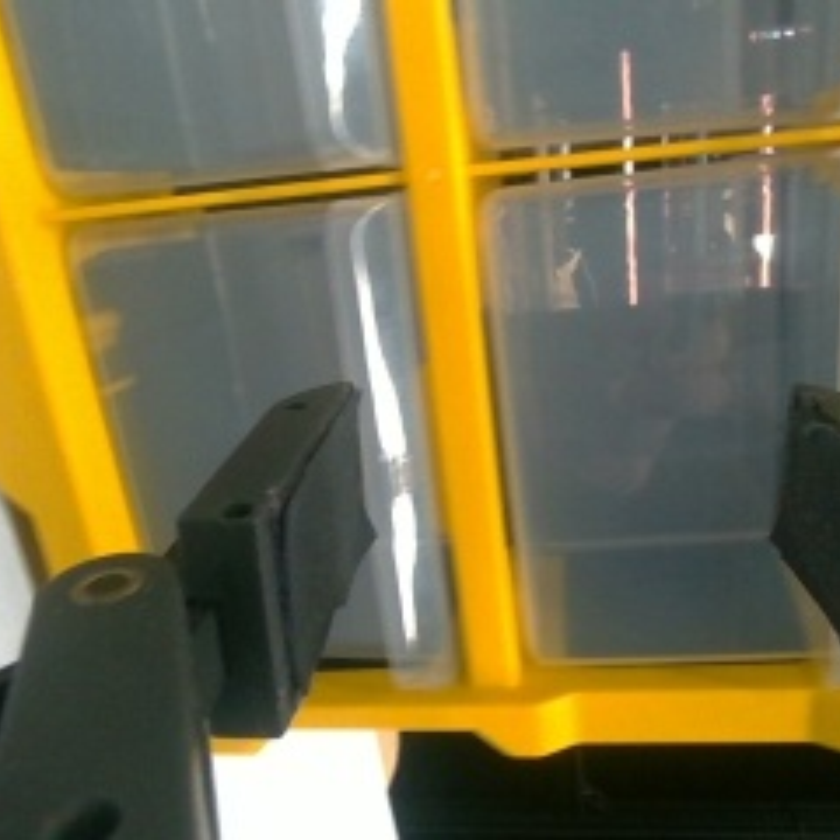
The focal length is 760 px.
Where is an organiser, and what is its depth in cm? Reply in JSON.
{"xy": [694, 281], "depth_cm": 15.6}
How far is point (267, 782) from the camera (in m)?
0.30
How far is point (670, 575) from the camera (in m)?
0.18
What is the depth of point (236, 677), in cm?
7.5
